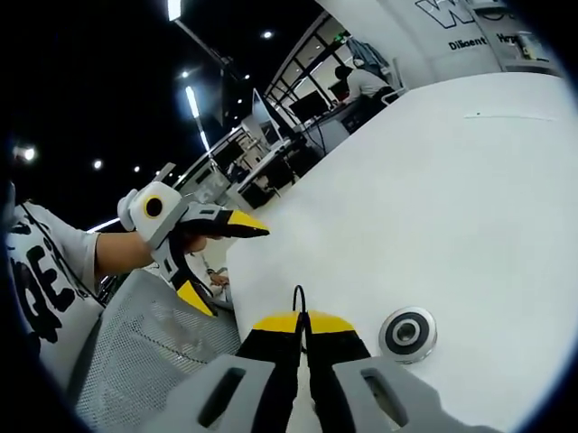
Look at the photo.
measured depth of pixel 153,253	8 inches.
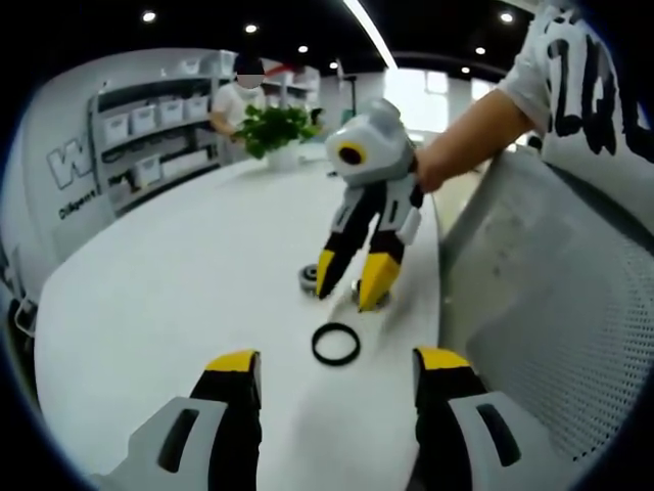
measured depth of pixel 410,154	8 inches.
